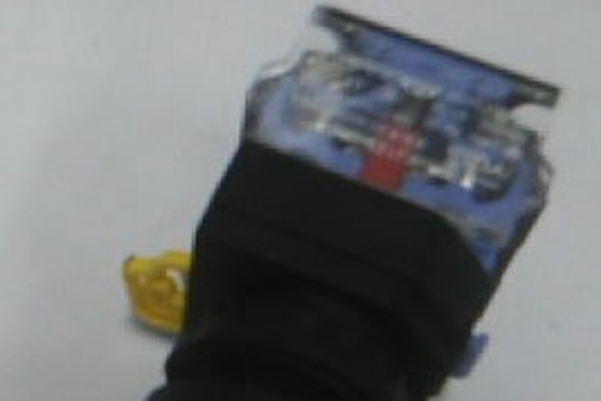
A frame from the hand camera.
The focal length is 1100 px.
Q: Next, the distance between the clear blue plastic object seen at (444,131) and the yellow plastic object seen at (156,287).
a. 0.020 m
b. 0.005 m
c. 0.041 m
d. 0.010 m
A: c. 0.041 m
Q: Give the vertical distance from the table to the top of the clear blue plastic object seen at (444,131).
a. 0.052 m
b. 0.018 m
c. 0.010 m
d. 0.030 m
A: d. 0.030 m
